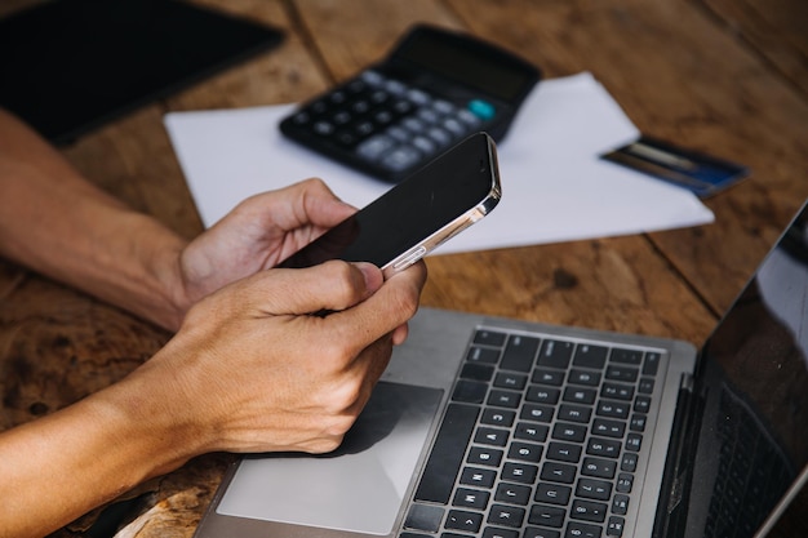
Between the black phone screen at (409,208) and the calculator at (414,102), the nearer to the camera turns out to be the black phone screen.
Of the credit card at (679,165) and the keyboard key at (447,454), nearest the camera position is the keyboard key.
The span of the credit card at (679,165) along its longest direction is 92 mm.
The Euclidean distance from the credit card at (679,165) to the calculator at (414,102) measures 173 mm.
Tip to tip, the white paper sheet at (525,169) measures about 338 mm.
